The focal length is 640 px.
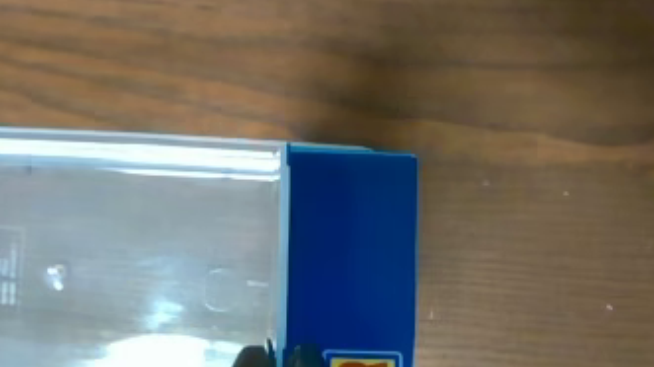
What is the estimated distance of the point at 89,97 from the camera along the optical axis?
31.6 cm

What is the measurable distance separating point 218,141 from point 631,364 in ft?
0.732

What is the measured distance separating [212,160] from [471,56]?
13.6 centimetres

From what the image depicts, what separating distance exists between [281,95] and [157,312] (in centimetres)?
12.4

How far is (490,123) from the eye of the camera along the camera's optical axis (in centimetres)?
31.6

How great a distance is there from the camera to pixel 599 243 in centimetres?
31.5

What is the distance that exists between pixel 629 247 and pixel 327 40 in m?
0.175

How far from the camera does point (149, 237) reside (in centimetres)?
31.3

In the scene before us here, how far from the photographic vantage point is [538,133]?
316mm

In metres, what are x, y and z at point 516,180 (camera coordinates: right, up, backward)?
(0.090, 0.002, -0.316)

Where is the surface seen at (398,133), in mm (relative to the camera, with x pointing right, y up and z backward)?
(34, 25, -316)

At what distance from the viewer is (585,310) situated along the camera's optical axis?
315 millimetres

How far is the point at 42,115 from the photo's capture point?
0.316m

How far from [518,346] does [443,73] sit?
13.5cm

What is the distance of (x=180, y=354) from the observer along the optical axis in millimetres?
313

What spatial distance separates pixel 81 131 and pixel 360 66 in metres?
0.143

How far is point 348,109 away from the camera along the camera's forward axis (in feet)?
1.036

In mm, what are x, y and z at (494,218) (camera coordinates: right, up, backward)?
(80, -16, -315)
